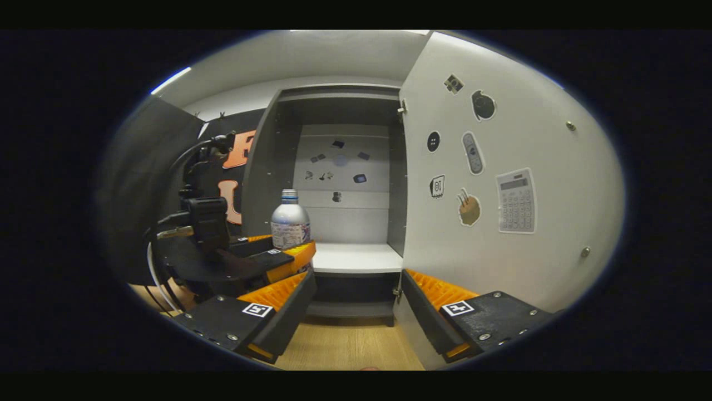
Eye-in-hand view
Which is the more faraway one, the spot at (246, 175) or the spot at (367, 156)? the spot at (367, 156)
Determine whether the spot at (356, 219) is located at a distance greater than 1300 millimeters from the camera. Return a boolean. false
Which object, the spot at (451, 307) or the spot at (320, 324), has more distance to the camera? the spot at (320, 324)
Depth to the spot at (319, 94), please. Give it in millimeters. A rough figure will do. 457 millimeters
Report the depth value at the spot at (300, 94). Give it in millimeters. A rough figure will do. 449 millimeters
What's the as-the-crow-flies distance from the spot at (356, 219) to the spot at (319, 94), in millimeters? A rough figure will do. 528 millimeters
